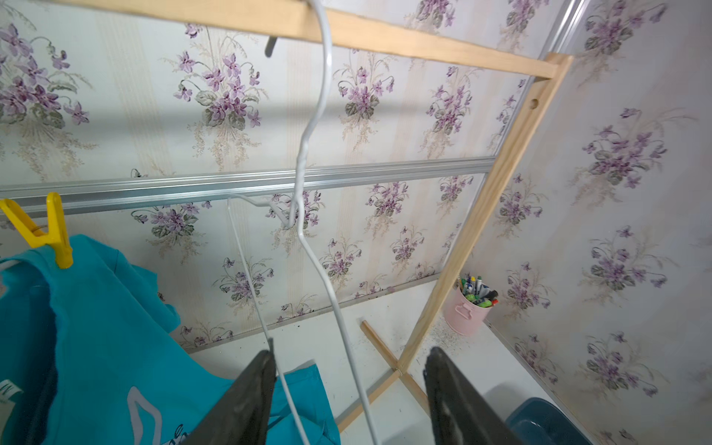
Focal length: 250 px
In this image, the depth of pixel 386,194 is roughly 61.5 centimeters.
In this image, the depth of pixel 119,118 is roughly 33.3 centimeters.
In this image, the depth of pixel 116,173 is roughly 36.1 centimeters.
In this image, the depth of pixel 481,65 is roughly 18.3 centimeters.
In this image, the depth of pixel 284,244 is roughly 55.8 centimeters.
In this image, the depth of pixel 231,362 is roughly 54.6 centimeters.
